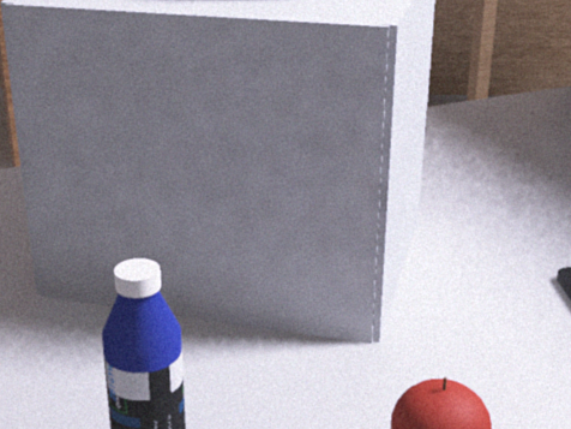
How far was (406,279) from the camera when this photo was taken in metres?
0.970

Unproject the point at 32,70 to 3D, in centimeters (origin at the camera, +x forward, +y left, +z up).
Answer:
(83.5, 21.3, 12.2)

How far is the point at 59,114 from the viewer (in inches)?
33.35

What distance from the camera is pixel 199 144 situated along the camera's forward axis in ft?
2.711

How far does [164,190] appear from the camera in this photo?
85.3 centimetres

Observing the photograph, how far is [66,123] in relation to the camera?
849 mm

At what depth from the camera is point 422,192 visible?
1.155 metres

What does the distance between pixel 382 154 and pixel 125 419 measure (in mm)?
288

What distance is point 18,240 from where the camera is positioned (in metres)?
1.040

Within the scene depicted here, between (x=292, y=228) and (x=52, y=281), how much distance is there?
245 mm

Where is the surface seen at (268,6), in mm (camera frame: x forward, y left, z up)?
(804, 14, 166)

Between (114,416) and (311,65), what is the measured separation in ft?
0.995

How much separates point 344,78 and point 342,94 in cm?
1.3

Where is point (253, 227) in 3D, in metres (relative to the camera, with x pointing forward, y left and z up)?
(0.847, 0.027, -0.011)

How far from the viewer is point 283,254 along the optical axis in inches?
33.47

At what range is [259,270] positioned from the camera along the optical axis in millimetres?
863
